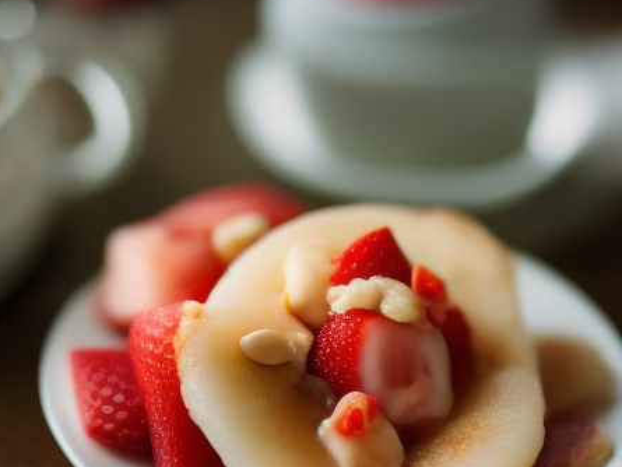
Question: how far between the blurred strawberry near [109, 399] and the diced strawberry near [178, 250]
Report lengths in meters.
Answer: Roughly 0.047m.

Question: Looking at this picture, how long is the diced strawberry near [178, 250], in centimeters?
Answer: It measures roughly 5.2cm.

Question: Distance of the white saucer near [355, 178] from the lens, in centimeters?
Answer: The white saucer near [355, 178] sits about 44.1cm away.

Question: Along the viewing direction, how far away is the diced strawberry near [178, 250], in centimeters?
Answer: 32.1cm.

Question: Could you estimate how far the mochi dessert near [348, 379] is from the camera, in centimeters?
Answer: 27.8cm from the camera.

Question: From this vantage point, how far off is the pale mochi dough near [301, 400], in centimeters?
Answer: I'd say 27.9cm.

